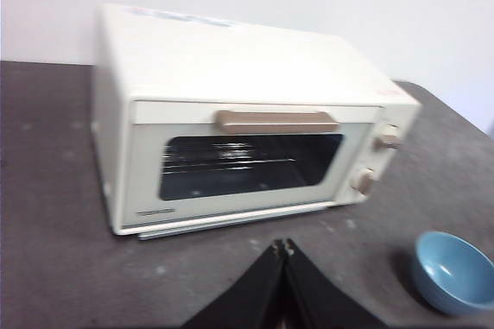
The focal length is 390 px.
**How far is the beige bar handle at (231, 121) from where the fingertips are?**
0.260 meters

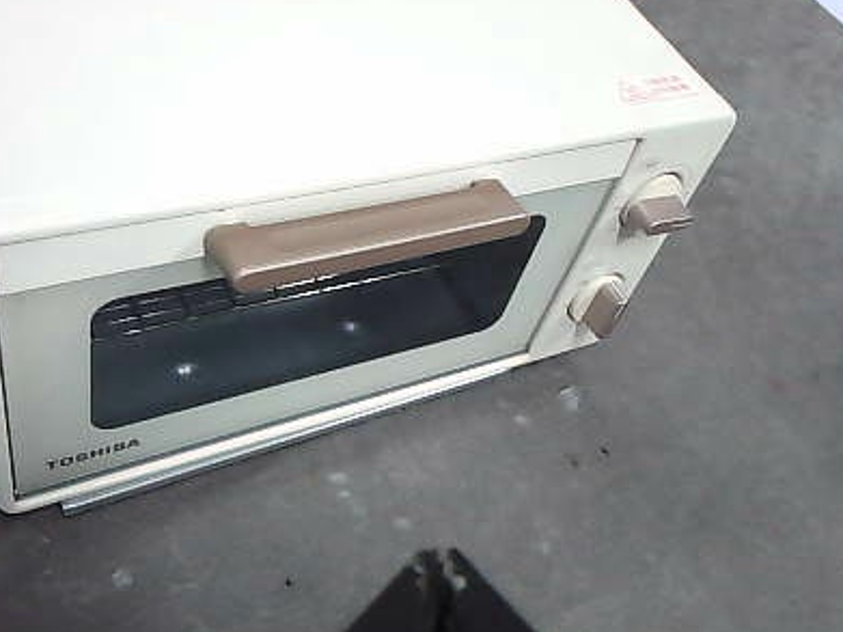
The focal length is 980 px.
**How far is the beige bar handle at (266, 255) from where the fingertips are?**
0.260 meters

